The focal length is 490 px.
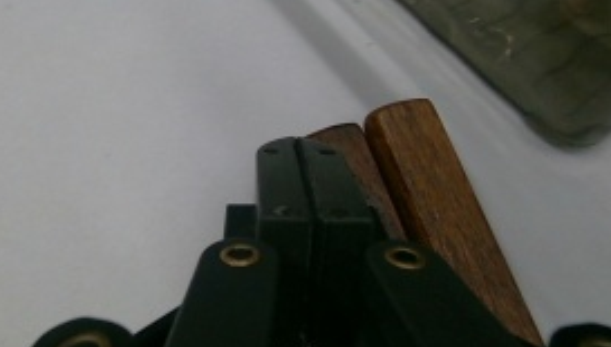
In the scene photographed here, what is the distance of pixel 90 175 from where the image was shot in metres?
0.113

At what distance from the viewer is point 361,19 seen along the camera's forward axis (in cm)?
13.8

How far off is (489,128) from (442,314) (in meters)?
0.078

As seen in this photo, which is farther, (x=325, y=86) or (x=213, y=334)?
(x=325, y=86)

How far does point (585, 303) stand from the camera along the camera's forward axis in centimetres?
11.0

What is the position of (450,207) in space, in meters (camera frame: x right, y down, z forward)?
(0.024, 0.006, 0.087)

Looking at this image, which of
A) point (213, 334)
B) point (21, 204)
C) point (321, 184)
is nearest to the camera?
point (213, 334)

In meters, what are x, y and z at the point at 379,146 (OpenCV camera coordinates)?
(0.013, -0.005, 0.093)

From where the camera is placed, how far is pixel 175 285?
104 millimetres

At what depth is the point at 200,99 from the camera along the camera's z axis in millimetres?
124

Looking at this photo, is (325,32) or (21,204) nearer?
(21,204)

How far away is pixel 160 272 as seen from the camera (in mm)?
105

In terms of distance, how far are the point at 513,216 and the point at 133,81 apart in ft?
0.324

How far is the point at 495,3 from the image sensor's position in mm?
112

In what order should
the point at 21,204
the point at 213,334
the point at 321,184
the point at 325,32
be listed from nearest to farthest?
the point at 213,334, the point at 321,184, the point at 21,204, the point at 325,32

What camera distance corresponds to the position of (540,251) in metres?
0.114

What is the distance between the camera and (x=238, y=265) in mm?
65

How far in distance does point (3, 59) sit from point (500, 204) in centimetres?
13.5

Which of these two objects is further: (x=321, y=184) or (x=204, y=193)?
(x=204, y=193)

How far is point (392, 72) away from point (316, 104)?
0.89 inches

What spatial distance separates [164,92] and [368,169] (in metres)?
0.061

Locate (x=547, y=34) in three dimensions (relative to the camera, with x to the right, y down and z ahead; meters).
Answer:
(0.050, -0.029, 0.107)

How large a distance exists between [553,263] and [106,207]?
3.94 inches
